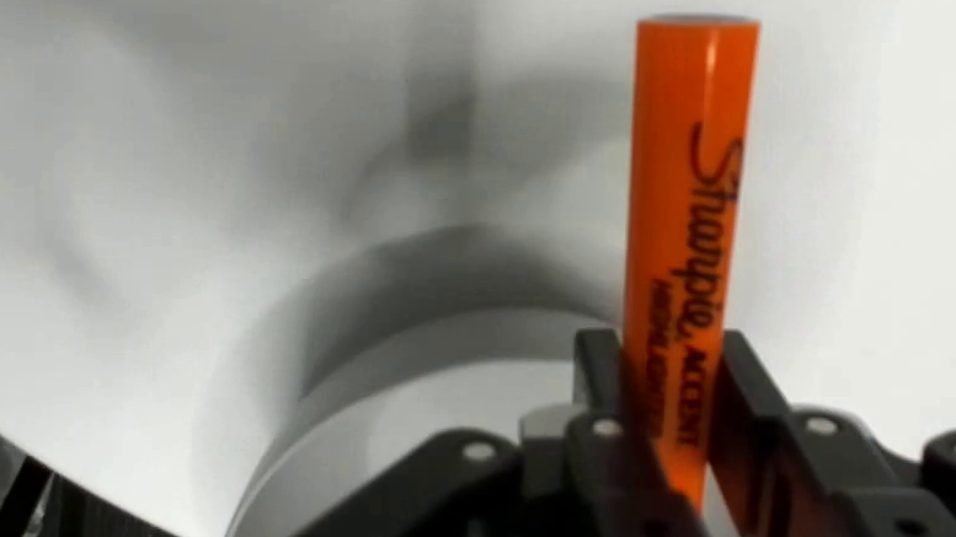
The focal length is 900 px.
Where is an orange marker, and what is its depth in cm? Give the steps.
Pixel: (695, 155)
Edges: (626, 255), (729, 267)
Span in the image = √((729 - 626)² + (267 - 255)²) = 104 px
Physical span ≈ 1.6 cm
Distance from the camera = focal length · physical span / span in the image = 900 · 1.6 / 104 = 13.8 cm
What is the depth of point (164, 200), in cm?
26.4
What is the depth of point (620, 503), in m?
0.103
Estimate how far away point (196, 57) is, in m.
0.245
